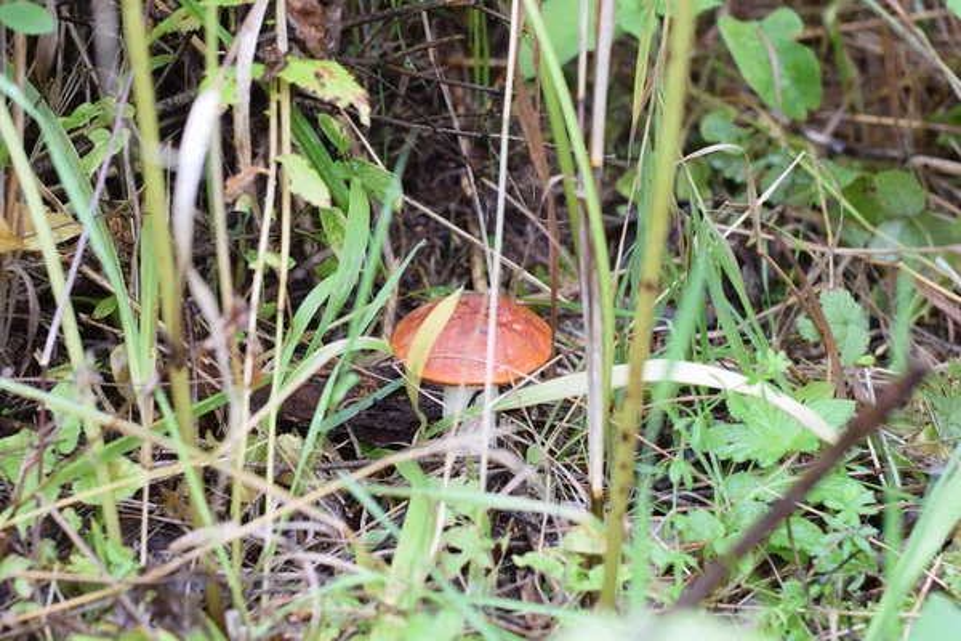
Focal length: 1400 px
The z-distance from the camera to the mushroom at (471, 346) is 696 millimeters.
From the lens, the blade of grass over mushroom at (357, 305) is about 651 millimeters away.
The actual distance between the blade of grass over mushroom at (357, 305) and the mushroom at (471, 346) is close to 72 millimeters.
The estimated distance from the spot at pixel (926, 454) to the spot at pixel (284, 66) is 407 millimeters.
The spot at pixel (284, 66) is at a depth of 697 millimeters.
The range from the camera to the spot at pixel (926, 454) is 778 millimeters.
